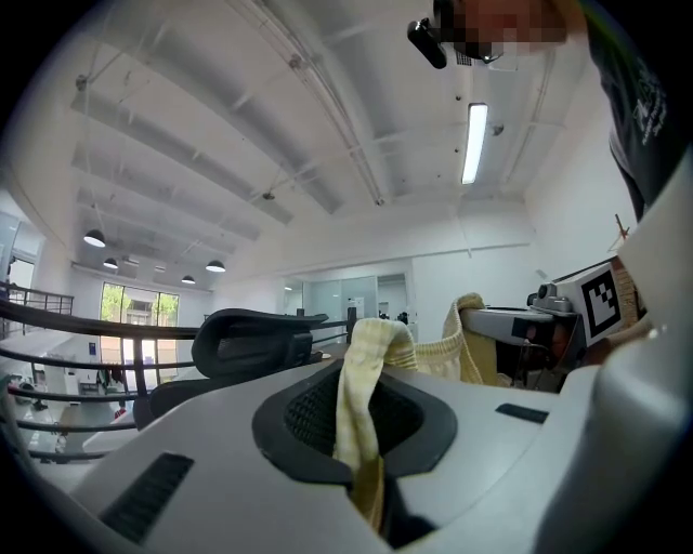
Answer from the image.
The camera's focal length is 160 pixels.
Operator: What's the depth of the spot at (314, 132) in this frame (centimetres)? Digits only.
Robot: 197.3
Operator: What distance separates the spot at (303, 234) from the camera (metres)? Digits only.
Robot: 4.204
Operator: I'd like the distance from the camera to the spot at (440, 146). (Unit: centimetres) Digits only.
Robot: 194.2
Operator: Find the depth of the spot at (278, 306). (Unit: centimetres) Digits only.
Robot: 464.6
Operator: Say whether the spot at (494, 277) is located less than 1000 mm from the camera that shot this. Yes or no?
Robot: No
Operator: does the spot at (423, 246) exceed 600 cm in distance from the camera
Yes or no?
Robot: No
